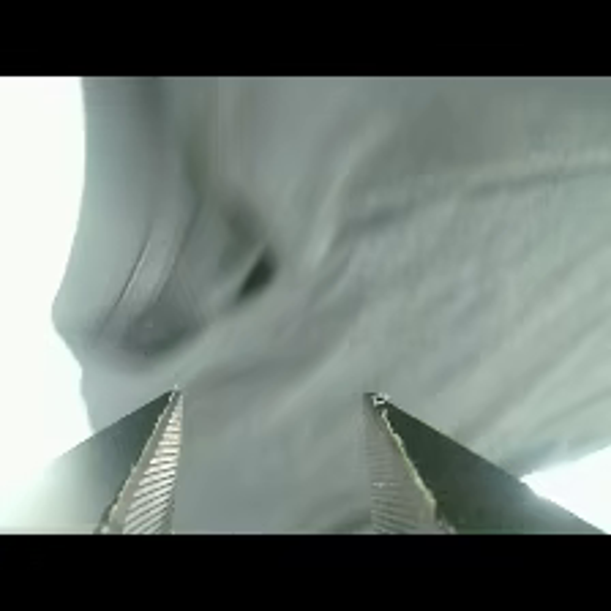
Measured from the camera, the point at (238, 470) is 295 mm away.
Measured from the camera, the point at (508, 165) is 252 mm away.
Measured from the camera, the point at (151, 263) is 208 mm away.
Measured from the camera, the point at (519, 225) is 278 mm away.
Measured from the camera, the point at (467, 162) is 241 mm away.
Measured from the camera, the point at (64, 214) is 184 mm away.
